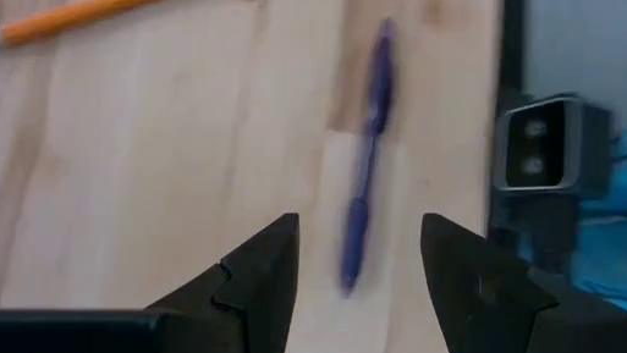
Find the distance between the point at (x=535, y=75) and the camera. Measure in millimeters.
Its depth is about 226 mm.
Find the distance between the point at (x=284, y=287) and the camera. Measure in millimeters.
Its depth is about 83 mm.
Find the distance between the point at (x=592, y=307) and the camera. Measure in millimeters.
Its depth is about 58 mm.
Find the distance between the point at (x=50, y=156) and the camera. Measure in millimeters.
Its depth is about 170 mm.
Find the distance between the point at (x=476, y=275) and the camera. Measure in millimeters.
Its depth is about 74 mm.
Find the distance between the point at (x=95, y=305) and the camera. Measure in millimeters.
Its depth is about 170 mm.
